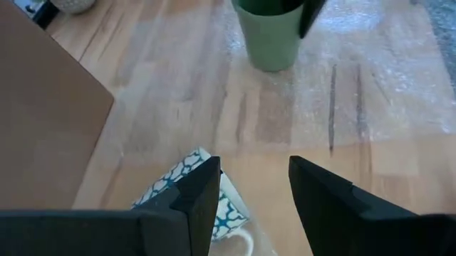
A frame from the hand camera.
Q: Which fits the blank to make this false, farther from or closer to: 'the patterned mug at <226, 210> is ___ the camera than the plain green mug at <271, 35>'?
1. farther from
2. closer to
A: 1
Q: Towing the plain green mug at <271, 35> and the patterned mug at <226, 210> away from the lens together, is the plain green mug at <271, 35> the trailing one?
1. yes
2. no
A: 2
